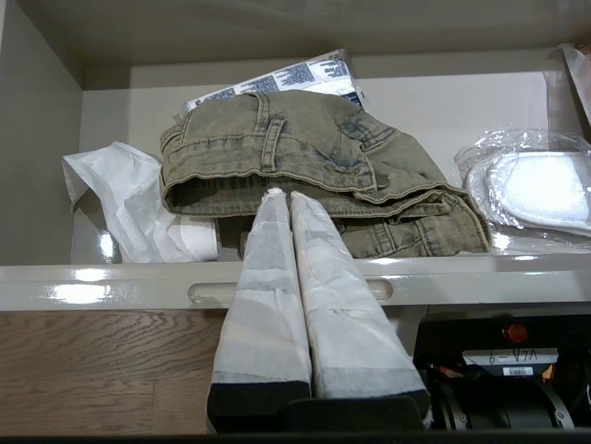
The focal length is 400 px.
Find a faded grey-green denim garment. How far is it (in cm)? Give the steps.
Pixel: (296, 140)
Edge pixels: (164, 132), (476, 207)
Size in pixels = sqrt((476 - 164)^2 + (207 - 132)^2) = 321 px
Real size: about 27.9 cm
Depth = focal length * real size / size in pixels = 400 * 27.9 / 321 = 34.8 cm
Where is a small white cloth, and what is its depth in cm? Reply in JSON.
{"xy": [159, 236], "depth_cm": 40.0}
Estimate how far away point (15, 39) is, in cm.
37.8
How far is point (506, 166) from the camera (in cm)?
44.2
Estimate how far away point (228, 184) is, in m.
0.355
